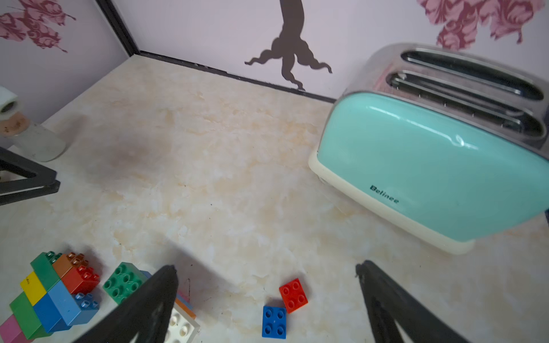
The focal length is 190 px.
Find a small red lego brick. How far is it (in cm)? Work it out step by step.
Position in the image: (292, 293)
Opposite edges: (283, 300), (303, 291)
Apparent span = sqrt((303 - 283)**2 + (300 - 291)**2) = 22 px
Physical span ~ 3.2 cm
Distance from the camera = focal length * physical span / apparent span = 190 * 3.2 / 22 = 27.6 cm
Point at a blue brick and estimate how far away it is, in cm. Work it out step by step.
Position in the image: (273, 313)
Opposite edges: (262, 322), (286, 323)
Apparent span = sqrt((286 - 262)**2 + (323 - 322)**2) = 24 px
Physical span ~ 3.2 cm
Distance from the camera = focal length * physical span / apparent span = 190 * 3.2 / 24 = 25.3 cm
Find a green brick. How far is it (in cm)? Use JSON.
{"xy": [126, 279], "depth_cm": 25.0}
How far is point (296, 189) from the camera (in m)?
0.404
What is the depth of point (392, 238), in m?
0.342
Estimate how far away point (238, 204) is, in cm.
38.9
